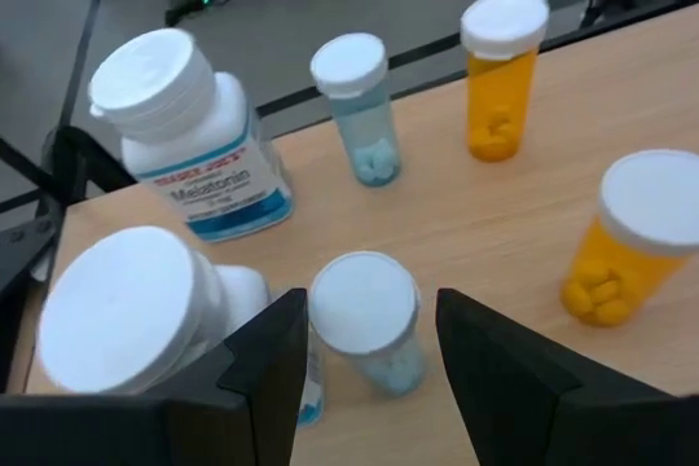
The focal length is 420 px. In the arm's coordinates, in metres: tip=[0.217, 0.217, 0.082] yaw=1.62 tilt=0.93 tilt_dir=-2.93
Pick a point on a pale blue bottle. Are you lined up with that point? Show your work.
Pale blue bottle: at (366, 321)
Spot straight below the gripper: (369, 310)
Gap right in the image ≈ 0.001 m
Gap up in the image ≈ -0.007 m
Image right, in the arm's axes = (cos(yaw), sin(yaw)) = (cos(1.62), sin(1.62)) = (-0.049, 0.999)
Image up, in the arm's axes = (-sin(yaw), cos(yaw)) = (-0.999, -0.049)
Move = gap right * image right + gap up * image up = 0.001 * (-0.049, 0.999) + (-0.007) * (-0.999, -0.049) = (0.007, 0.001) m
New position = tip + move = (0.217, 0.217) + (0.007, 0.001) = (0.224, 0.218) m
Length of the move = sqrt(0.007^2 + 0.001^2) = 0.007 m
Lined up (within 0.02 m)? 0.007 < 0.02, so yes
